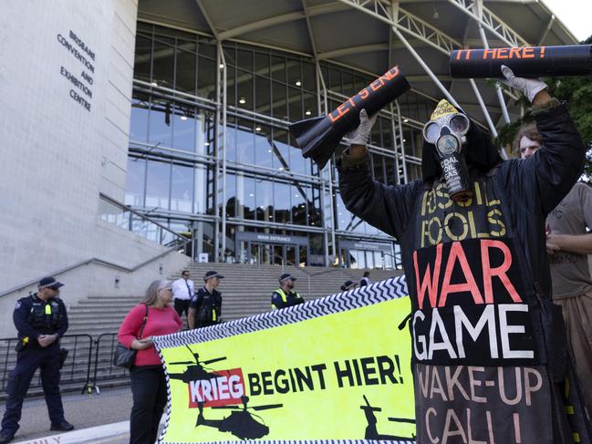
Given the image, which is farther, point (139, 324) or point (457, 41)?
point (457, 41)

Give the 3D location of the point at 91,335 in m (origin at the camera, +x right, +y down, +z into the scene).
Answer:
(-4.60, 2.57, 9.77)

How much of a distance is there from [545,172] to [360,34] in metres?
30.3

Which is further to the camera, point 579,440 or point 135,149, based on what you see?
point 135,149

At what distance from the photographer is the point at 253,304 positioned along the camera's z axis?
1555cm

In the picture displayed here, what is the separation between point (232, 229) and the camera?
2727 cm

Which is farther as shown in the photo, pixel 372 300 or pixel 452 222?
pixel 372 300

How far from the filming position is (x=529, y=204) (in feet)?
5.57

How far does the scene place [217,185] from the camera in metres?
27.2

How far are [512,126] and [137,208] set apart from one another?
2029 cm

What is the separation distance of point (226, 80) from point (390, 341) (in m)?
28.9

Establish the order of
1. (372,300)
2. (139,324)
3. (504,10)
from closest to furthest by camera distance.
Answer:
(372,300) < (139,324) < (504,10)

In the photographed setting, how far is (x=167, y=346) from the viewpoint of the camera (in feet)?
13.7

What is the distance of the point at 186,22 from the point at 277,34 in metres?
6.01

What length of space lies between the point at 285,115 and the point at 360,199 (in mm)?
30395

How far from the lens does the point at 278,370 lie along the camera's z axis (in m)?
3.38

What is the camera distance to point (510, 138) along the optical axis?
28.1 ft

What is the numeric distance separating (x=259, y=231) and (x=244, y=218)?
4.60ft

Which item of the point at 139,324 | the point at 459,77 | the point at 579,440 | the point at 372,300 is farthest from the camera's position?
the point at 139,324

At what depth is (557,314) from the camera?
5.17 ft

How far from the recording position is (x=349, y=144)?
6.90 ft

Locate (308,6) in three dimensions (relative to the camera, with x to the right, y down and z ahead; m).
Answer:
(0.77, -12.96, 26.09)

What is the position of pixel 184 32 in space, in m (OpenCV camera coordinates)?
(-7.11, -12.13, 27.70)
